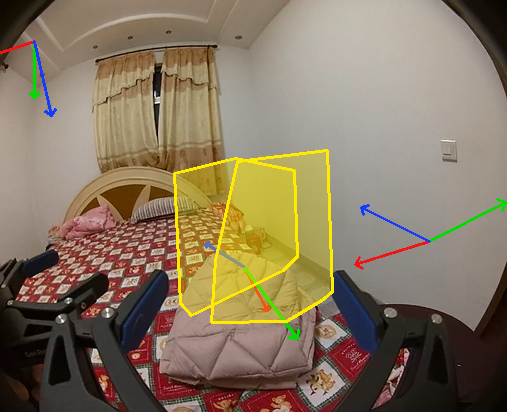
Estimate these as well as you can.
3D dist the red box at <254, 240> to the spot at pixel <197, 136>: 130 cm.
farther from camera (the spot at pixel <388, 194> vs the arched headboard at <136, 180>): The arched headboard at <136, 180>.
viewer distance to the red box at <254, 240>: 212 cm.
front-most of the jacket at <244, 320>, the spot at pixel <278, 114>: The jacket at <244, 320>.
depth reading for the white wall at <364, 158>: 97 cm.
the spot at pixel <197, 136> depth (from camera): 194 cm.
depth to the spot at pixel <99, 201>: 165 cm.
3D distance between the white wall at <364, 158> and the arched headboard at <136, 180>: 204 cm.
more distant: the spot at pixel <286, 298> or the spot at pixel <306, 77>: The spot at pixel <306, 77>.
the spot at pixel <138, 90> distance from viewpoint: 155 cm.
